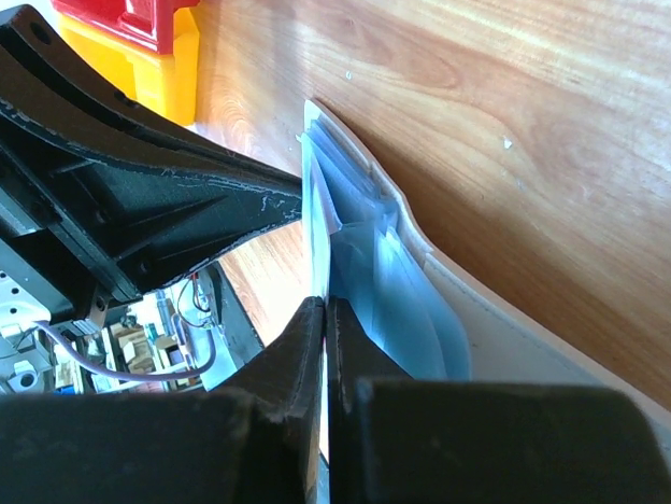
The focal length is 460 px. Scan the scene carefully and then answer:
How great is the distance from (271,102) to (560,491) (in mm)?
211

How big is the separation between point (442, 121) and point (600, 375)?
68mm

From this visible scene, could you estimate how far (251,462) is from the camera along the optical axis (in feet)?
0.125

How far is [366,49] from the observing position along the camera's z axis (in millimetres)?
139

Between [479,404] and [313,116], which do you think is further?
[313,116]

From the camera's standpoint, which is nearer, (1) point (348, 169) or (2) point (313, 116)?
(1) point (348, 169)

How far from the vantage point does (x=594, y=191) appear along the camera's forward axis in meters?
0.087

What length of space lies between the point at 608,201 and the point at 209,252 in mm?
148

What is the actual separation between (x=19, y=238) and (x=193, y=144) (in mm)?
66

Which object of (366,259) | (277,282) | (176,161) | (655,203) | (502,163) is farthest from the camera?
(277,282)

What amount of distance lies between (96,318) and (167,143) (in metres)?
0.070

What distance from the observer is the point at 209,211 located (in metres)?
0.181

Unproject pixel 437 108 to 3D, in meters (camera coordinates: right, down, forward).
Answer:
(0.026, -0.037, 0.119)

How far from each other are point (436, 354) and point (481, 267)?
26 millimetres

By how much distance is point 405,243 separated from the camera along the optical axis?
0.131 metres

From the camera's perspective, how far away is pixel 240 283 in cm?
39.3

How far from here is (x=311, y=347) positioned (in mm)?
97

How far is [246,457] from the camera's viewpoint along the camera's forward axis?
0.036 metres

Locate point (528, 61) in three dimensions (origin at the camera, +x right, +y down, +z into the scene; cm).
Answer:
(3.8, -3.8, 9.2)

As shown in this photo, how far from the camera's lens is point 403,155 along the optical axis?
137 mm

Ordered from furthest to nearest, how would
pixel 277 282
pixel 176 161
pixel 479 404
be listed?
pixel 277 282 → pixel 176 161 → pixel 479 404

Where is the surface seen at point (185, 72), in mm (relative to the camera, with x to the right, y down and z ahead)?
(-102, -122, 310)

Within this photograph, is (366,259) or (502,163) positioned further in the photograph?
(366,259)
